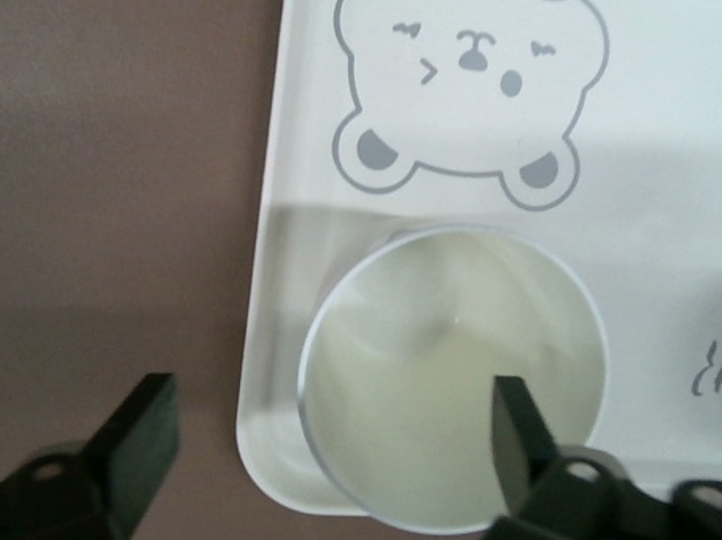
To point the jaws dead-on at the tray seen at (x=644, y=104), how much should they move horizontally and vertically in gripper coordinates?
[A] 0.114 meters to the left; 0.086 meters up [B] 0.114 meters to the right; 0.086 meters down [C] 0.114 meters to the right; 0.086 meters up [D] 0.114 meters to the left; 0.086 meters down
[C]
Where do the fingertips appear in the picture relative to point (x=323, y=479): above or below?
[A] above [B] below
[A]
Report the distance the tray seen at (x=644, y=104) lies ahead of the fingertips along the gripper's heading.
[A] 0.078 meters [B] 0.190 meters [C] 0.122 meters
[A]
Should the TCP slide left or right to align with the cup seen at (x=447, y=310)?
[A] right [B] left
[A]
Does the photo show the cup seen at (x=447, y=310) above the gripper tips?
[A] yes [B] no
[A]
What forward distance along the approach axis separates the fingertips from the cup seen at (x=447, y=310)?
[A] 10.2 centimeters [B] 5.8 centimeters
[B]
